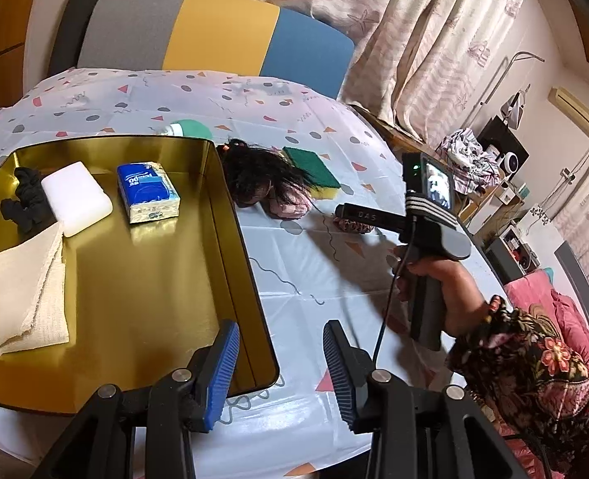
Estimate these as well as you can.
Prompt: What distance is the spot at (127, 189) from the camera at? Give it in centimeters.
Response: About 21 cm.

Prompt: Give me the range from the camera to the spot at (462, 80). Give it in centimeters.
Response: It's about 111 cm away.

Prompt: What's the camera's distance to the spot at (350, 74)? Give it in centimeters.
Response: 114 cm.

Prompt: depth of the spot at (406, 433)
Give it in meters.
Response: Roughly 0.05 m.

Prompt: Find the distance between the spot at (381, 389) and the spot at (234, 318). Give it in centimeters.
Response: About 15 cm.

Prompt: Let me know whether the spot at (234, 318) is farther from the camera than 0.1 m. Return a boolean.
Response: True

